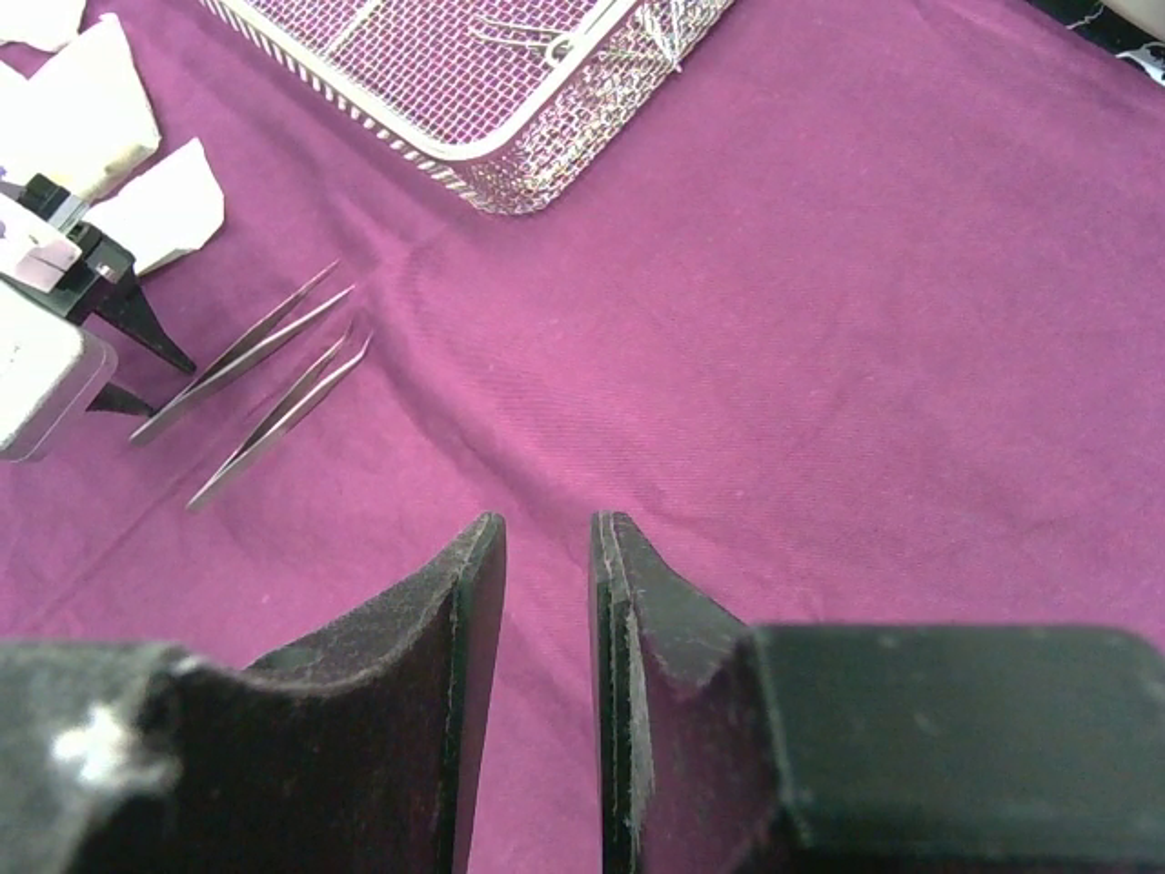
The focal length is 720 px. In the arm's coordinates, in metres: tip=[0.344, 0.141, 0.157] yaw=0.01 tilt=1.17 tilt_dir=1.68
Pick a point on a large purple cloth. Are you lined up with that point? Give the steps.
Large purple cloth: at (834, 326)
Where the gripper would land, going straight down: (634, 583)
Error right in the picture ≈ 0.083 m
Error up in the picture ≈ 0.098 m
Picture right, in the arm's axes = (cos(yaw), sin(yaw)) = (cos(0.01), sin(0.01)) = (1.000, 0.010)
Picture up, in the arm's axes = (-sin(yaw), cos(yaw)) = (-0.010, 1.000)
Move = error right * picture right + error up * picture up = 0.083 * (1.000, 0.010) + 0.098 * (-0.010, 1.000) = (0.082, 0.099) m
New position = tip + move = (0.344, 0.141) + (0.082, 0.099) = (0.426, 0.240) m
Length of the move = sqrt(0.082^2 + 0.099^2) = 0.129 m
Lined up (within 0.02 m)? 0.129 >= 0.02, so no
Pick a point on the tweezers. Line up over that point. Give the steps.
Tweezers: at (261, 341)
Where the gripper would land, going straight down: (634, 583)
Error right in the picture ≈ -0.173 m
Error up in the picture ≈ 0.115 m
Picture right, in the arm's axes = (cos(yaw), sin(yaw)) = (cos(0.01), sin(0.01)) = (1.000, 0.010)
Picture up, in the arm's axes = (-sin(yaw), cos(yaw)) = (-0.010, 1.000)
Move = error right * picture right + error up * picture up = -0.173 * (1.000, 0.010) + 0.115 * (-0.010, 1.000) = (-0.174, 0.113) m
New position = tip + move = (0.344, 0.141) + (-0.174, 0.113) = (0.170, 0.254) m
Length of the move = sqrt((-0.174)^2 + 0.113^2) = 0.207 m
Lined up before the move (within 0.02 m)? 0.207 >= 0.02, so no
